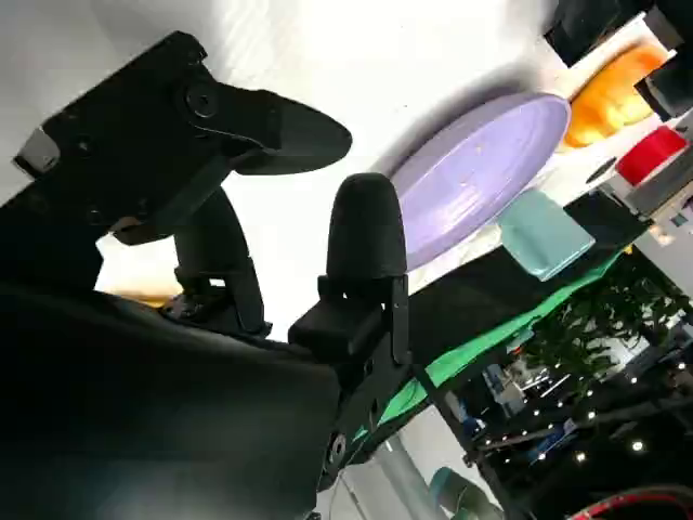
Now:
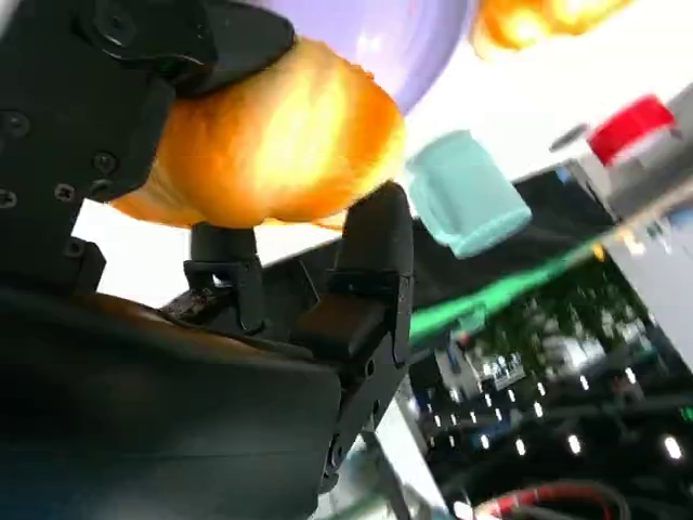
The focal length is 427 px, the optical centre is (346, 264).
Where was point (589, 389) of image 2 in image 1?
[642, 387]
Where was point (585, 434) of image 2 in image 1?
[647, 437]
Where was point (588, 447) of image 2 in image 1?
[653, 450]
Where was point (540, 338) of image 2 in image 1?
[584, 342]
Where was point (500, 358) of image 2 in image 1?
[545, 367]
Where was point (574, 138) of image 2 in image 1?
[606, 170]
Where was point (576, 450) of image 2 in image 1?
[641, 454]
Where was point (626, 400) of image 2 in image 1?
[683, 394]
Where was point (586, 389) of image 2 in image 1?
[639, 388]
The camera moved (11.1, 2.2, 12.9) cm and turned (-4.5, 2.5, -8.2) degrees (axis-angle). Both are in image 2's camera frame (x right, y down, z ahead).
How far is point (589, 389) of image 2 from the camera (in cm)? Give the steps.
Match in image 1: (642, 387)
Lens distortion: small
Corrected for the turn = (642, 387) rotated by (4.5, -2.5, 8.2) degrees = (592, 386)
Disparity in x = 592 - 589 = 3 px, too small to triangulate
Depth by eye: about 389.3 cm
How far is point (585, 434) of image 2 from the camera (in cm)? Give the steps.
Match in image 1: (647, 437)
Lens distortion: small
Corrected for the turn = (647, 437) rotated by (4.5, -2.5, 8.2) degrees = (588, 432)
Disparity in x = 588 - 585 = 3 px, too small to triangulate
Depth by eye: about 395.0 cm
